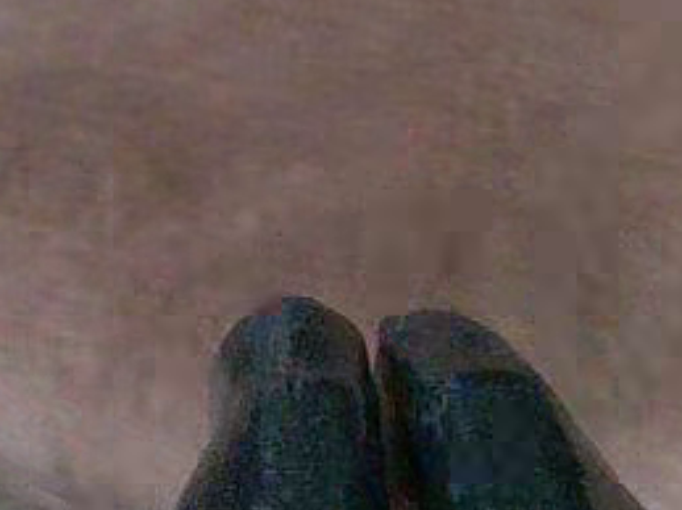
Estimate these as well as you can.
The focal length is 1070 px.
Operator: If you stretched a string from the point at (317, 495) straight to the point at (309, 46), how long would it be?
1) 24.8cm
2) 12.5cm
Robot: 1
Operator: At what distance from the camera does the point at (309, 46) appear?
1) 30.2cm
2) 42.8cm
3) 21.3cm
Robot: 1
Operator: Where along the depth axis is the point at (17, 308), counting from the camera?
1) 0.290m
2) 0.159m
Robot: 1
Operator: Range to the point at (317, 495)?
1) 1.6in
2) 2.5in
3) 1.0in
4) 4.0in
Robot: 2
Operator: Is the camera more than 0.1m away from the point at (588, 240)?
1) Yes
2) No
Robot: 1
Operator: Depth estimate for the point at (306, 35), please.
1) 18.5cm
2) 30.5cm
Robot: 2
